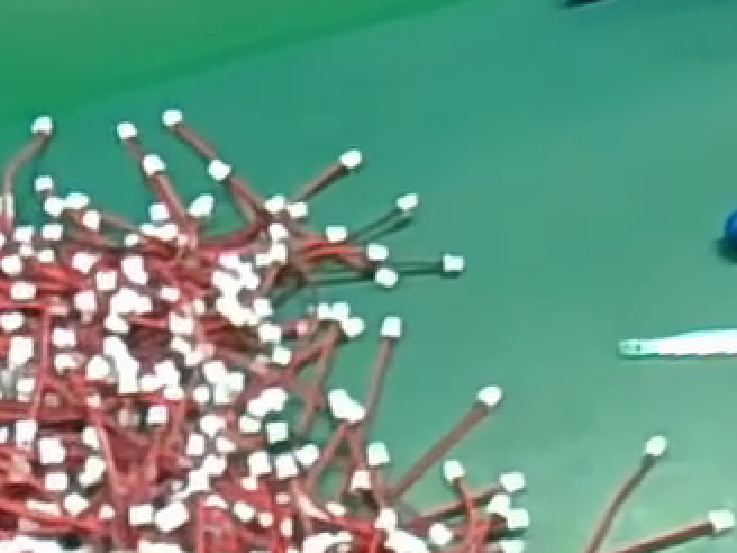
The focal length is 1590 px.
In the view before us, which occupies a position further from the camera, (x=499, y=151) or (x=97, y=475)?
(x=499, y=151)

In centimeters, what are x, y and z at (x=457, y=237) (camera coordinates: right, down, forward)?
(2.3, -1.0, 41.0)

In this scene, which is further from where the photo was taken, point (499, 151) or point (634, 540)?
point (499, 151)

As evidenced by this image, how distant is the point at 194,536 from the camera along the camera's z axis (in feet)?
1.154

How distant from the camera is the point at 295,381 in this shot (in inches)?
15.04

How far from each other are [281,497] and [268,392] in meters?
0.032

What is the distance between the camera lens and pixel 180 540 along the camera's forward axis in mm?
352

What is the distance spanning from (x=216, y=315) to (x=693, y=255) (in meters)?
0.126

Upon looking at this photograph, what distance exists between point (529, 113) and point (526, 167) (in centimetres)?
2.0

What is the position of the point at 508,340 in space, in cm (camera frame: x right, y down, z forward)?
(3.5, 1.6, 39.6)

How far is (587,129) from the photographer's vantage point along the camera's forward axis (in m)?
0.432

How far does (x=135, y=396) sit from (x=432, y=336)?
75mm

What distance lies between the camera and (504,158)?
42.5 cm

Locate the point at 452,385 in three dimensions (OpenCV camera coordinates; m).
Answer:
(0.020, 0.026, 0.387)

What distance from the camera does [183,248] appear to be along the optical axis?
39.9 cm

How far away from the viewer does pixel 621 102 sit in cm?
43.7

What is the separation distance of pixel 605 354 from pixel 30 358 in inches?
5.54

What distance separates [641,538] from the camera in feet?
1.197

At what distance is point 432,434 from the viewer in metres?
0.378

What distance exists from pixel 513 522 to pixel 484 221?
86mm

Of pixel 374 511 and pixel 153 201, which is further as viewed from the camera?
pixel 153 201
